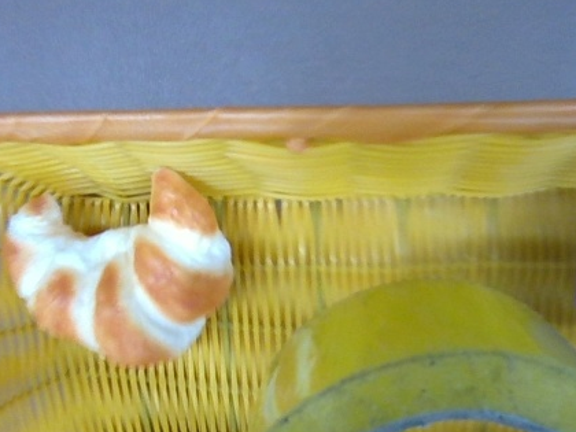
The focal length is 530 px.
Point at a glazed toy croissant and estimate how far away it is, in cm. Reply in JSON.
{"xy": [126, 281], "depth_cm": 22.4}
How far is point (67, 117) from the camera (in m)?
0.191
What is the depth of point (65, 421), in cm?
28.5
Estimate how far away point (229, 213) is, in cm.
25.9
